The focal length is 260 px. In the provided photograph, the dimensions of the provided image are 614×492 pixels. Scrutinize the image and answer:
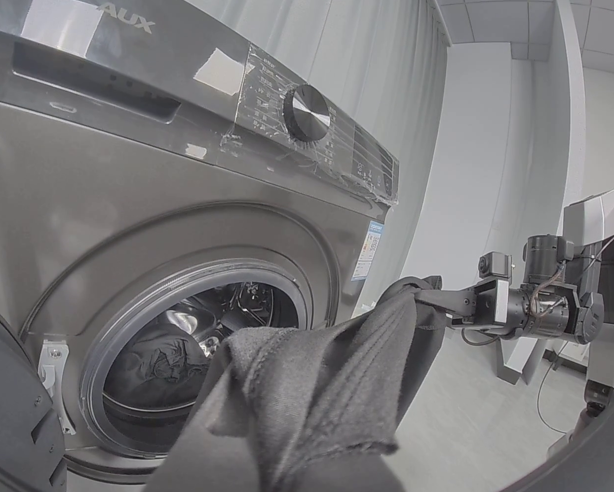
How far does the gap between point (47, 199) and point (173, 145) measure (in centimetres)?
10.5

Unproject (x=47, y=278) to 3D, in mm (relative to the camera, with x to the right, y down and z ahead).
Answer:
(-194, 35, 137)

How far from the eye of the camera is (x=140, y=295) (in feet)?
0.679

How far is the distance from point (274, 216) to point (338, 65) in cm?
110.3

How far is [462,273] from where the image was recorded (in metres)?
2.252

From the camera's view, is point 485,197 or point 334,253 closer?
point 334,253

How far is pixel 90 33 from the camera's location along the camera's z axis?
0.303 feet

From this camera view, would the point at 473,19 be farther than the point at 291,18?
Yes

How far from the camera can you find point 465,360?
5.488 ft

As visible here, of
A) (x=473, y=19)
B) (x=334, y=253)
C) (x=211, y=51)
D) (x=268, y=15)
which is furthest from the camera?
(x=473, y=19)

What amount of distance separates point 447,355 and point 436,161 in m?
1.740

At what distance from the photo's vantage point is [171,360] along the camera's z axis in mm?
457

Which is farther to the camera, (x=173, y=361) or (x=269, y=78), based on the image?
(x=173, y=361)

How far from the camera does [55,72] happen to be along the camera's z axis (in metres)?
0.092

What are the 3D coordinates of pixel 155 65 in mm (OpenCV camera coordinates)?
(-106, -127, 134)

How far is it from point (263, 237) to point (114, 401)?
326 mm

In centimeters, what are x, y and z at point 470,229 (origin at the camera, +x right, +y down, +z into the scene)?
(152.4, -10.3, 222.1)

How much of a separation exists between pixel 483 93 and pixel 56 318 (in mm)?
3198

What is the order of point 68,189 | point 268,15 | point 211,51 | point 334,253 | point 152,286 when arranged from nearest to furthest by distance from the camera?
point 68,189, point 211,51, point 152,286, point 334,253, point 268,15

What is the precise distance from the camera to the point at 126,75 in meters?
0.121

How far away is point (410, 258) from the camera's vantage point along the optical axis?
2.503 meters

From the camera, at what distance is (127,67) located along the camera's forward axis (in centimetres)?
12.0

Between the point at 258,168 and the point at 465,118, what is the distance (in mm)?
2800
